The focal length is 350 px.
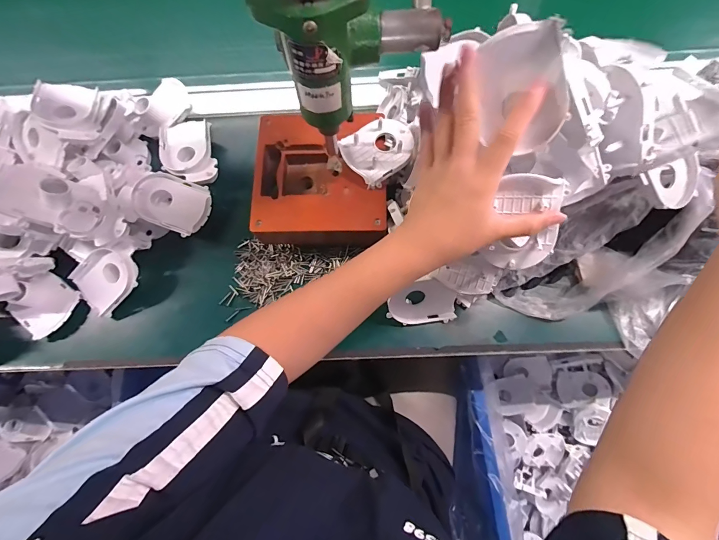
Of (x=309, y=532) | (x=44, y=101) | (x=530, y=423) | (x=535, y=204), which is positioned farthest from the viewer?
(x=530, y=423)

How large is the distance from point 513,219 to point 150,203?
408 millimetres

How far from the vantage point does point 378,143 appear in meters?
0.396

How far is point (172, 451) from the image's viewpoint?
0.221m

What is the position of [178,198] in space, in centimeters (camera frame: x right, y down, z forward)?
(-22.6, -8.9, 43.3)

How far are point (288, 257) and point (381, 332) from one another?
148 mm

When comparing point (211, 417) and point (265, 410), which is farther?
point (265, 410)

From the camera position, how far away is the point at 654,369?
275mm

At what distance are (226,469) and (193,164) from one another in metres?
0.370

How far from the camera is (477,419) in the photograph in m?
0.535

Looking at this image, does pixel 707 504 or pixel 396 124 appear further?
pixel 396 124

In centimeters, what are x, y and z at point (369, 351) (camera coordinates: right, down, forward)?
(1.2, 9.6, 41.2)

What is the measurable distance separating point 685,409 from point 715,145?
197 millimetres

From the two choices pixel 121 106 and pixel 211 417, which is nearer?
pixel 211 417

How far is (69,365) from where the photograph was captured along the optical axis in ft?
1.354

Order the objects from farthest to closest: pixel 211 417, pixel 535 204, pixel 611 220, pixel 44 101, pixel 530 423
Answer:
pixel 530 423 > pixel 44 101 > pixel 611 220 > pixel 535 204 > pixel 211 417

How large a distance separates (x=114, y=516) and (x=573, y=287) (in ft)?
1.512

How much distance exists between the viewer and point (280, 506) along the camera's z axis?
0.750 feet

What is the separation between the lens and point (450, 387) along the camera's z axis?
58.9cm

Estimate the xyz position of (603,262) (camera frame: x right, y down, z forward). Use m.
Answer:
(0.290, -0.009, 0.412)

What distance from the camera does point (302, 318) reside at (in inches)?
12.03

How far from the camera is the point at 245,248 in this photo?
1.463 ft

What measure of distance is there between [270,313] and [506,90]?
10.27 inches
